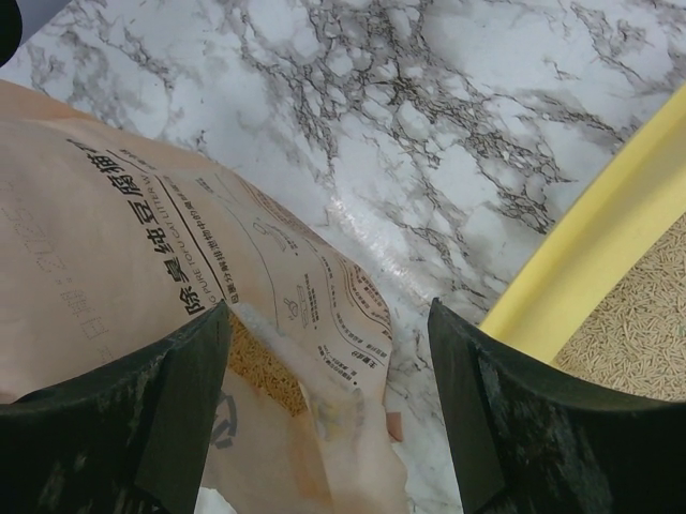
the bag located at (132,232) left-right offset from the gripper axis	left: 2.8 inches
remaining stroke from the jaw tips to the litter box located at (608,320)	2.9 inches
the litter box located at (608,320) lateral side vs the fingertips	right
